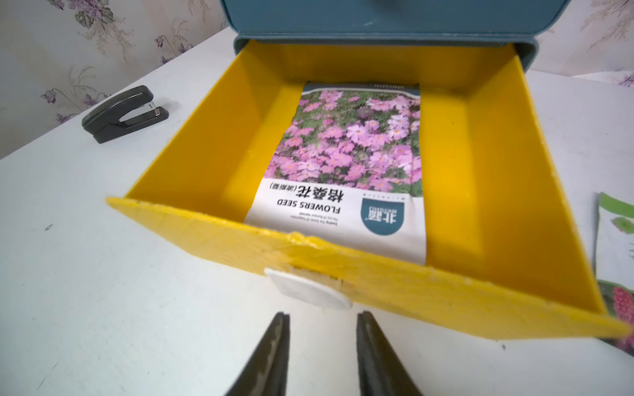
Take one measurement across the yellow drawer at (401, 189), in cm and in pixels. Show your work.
True size ≈ 18.7 cm
Edge pixels: (134, 185), (562, 192)
Size in pixels = sqrt((562 - 134)^2 + (192 - 185)^2) = 428 px
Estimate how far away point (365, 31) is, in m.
0.133
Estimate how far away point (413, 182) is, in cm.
14.8
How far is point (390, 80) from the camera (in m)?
0.207
